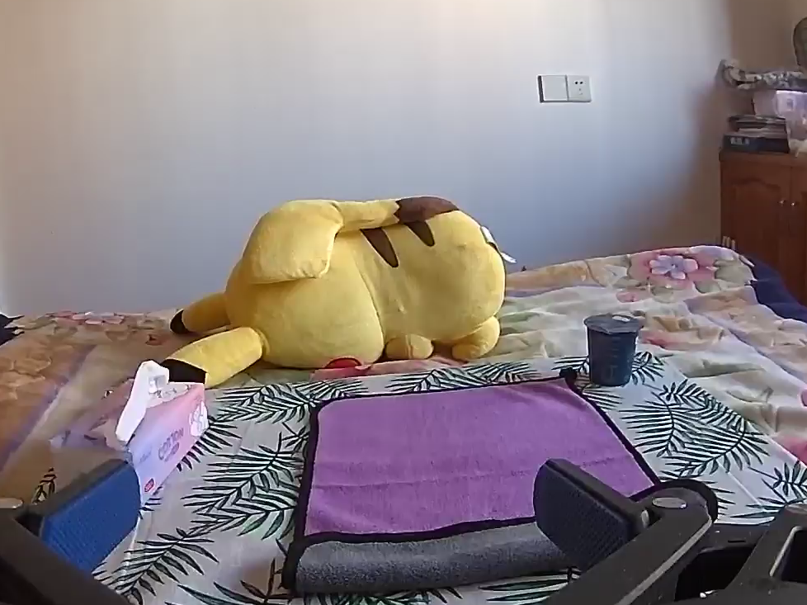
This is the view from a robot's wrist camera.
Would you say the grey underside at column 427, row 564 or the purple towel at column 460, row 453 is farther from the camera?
The purple towel
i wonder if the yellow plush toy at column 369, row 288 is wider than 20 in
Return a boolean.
False
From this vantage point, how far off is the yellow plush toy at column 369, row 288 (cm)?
81.1 cm
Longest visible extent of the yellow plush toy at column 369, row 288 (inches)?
14.9 in
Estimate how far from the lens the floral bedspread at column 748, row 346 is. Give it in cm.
73.1 cm
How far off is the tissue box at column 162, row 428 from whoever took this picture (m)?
0.507 m
